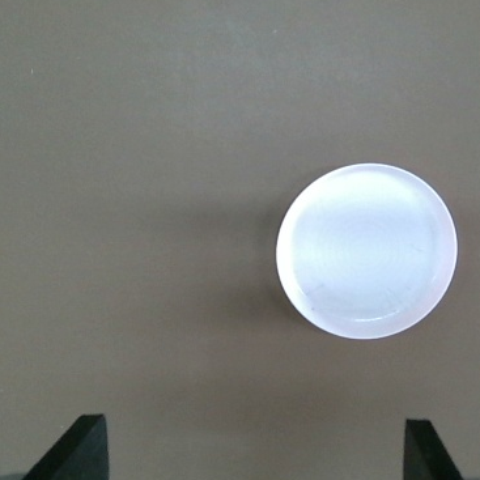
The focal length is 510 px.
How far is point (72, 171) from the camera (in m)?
0.514
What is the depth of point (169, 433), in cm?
57.8
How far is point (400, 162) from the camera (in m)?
0.515
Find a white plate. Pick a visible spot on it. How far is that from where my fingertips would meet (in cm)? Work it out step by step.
Where the fingertips would meet: pixel (260, 430), depth ≈ 16.4 cm
White plate: pixel (366, 234), depth ≈ 52.6 cm
Forward = object depth − fingertip depth = 52.6 − 16.4 = 36.2 cm
Right of the fingertips ≈ 8.7 cm
Down from the fingertips ≈ -7.2 cm
Straight-line distance = √(forward² + right² + down²) = √(36.2² + 8.7² + (-7.2)²) = 37.9 cm
